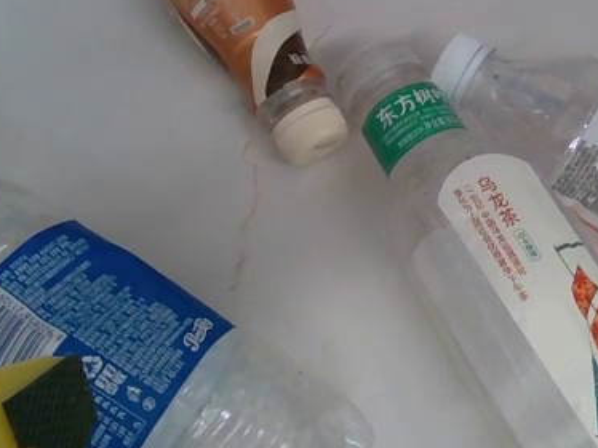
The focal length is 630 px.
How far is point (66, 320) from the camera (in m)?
0.20
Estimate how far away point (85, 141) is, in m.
0.29
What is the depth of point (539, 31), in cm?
35.7
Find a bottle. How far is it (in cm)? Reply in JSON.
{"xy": [562, 354], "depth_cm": 20.6}
